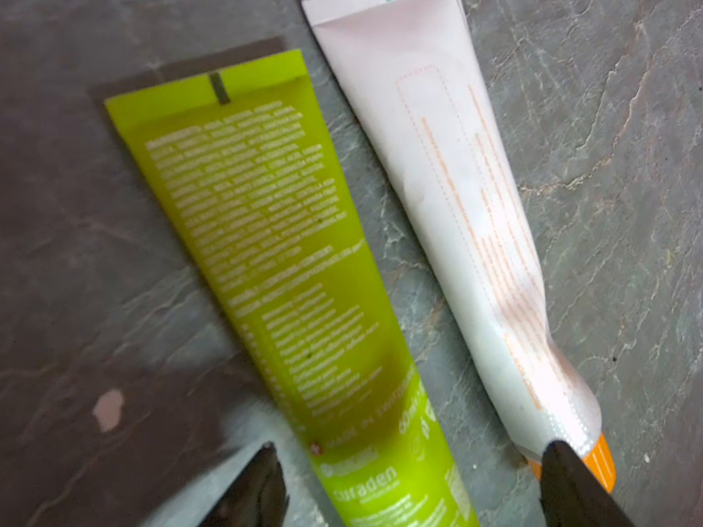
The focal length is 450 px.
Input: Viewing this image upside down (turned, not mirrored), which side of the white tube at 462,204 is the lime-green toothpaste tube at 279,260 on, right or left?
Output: Right.
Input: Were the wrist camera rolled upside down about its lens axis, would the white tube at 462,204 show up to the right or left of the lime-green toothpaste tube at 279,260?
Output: Left.
